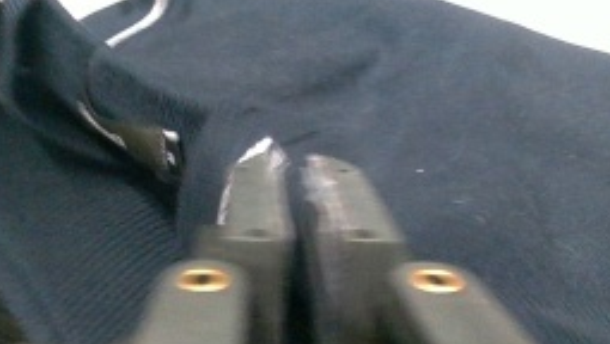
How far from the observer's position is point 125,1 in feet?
1.335

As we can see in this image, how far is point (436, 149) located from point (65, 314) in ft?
0.614

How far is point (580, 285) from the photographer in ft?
0.690

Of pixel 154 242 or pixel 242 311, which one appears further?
pixel 154 242

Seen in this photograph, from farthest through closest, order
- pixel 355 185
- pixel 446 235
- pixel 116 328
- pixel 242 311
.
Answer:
1. pixel 446 235
2. pixel 116 328
3. pixel 355 185
4. pixel 242 311

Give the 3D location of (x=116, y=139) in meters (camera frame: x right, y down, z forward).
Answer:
(-0.080, -0.014, 0.214)

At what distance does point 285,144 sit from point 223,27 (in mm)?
149

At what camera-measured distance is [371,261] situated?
0.268 feet

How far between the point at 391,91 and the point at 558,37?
0.149 m

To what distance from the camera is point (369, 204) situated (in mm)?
93

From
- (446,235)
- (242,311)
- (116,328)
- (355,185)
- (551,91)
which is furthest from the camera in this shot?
(551,91)

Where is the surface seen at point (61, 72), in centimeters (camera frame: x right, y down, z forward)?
(-10.1, -4.1, 20.7)

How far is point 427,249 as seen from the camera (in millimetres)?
215

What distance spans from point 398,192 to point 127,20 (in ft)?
0.825

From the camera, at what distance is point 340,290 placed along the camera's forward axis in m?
0.082

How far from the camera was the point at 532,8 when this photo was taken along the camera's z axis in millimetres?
413

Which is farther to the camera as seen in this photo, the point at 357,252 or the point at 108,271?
the point at 108,271

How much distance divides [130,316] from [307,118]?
0.500 ft

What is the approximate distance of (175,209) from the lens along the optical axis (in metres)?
0.203

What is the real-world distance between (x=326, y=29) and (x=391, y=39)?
1.77 inches

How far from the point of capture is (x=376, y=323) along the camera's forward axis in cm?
8.1

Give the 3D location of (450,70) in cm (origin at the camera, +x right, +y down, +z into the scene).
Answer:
(8.6, -6.0, 32.3)

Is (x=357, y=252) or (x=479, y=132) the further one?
(x=479, y=132)
